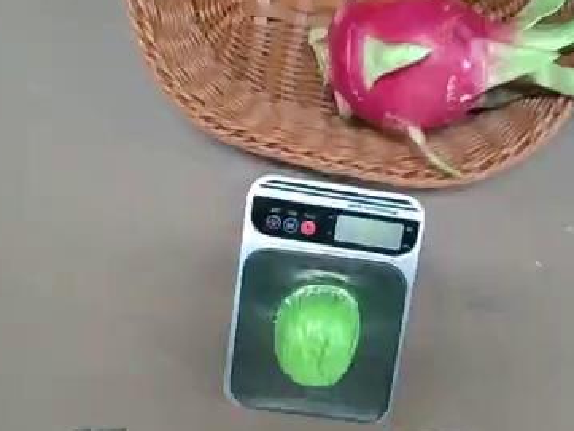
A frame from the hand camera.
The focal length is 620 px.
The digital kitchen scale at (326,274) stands 4.1 inches high.
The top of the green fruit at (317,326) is 4.1 inches above the tabletop.
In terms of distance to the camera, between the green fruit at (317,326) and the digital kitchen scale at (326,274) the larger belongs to the digital kitchen scale.
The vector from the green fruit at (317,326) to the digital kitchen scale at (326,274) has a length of 3.1 inches.
